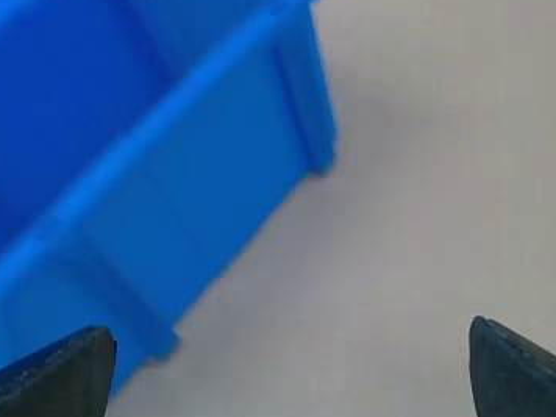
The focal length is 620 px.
Measured in 3D, the distance from the surface at (147, 135) to the surface at (16, 192) is 0.159 meters.
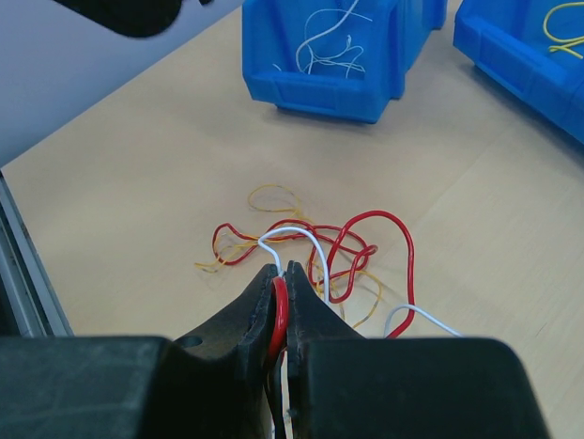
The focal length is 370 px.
Measured in 3D, the distance from the surface at (465, 190) to the surface at (8, 117) is 0.623 meters.
